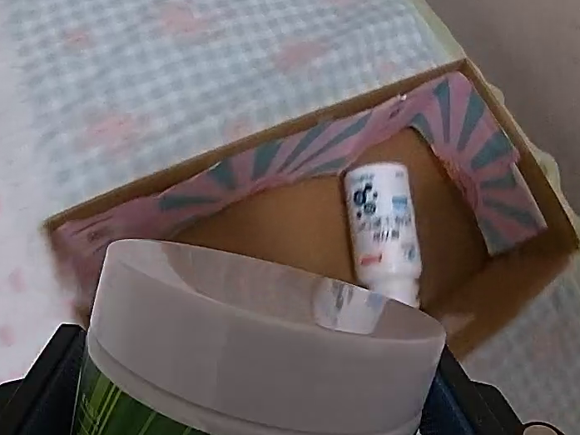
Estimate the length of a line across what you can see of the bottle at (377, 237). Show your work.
Actual size ≈ 4.4 cm
Endpoints: (351, 242), (416, 232)
Size in pixels = √((416 - 351)² + (242 - 232)²) = 66 px
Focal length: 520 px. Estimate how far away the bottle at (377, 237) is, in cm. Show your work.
Distance from the camera = focal length · actual size / size in pixels = 520 · 4.4 / 66 = 34.7 cm
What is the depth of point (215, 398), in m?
0.069
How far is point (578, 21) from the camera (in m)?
0.502
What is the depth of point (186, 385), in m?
0.070
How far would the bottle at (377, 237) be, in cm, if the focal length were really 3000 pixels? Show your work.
Distance from the camera = focal length · actual size / size in pixels = 3000 · 4.4 / 66 = 200.0 cm
